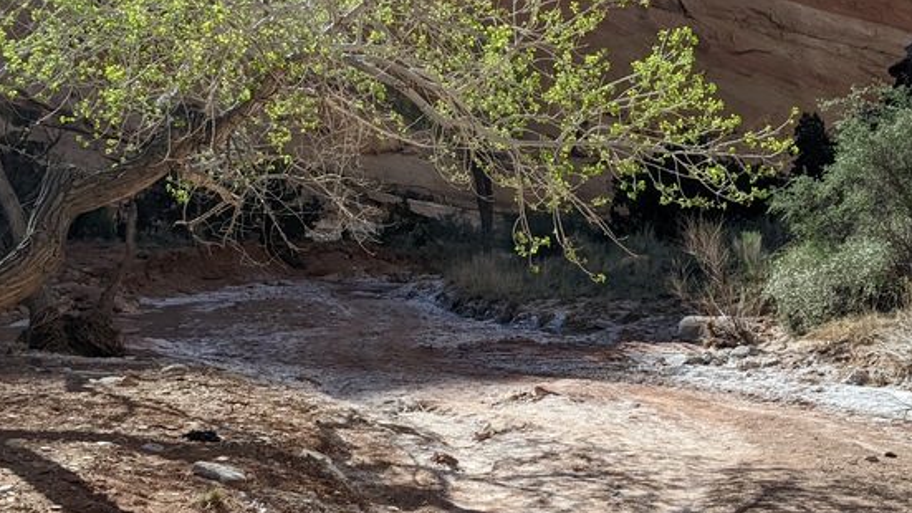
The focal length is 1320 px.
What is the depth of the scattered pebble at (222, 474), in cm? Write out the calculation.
Opposite edges: (192, 467), (247, 479)
True size ≈ 30.3 cm
Apparent size = √((247 − 192)² + (479 − 467)²) = 56 px
Depth = focal length × true size ÷ apparent size = 1320 × 30.3 ÷ 56 = 714.2 cm
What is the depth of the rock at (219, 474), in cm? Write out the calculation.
Opposite edges: (192, 467), (246, 479)
True size ≈ 29.9 cm
Apparent size = √((246 − 192)² + (479 − 467)²) = 55 px
Depth = focal length × true size ÷ apparent size = 1320 × 29.9 ÷ 55 = 717.6 cm
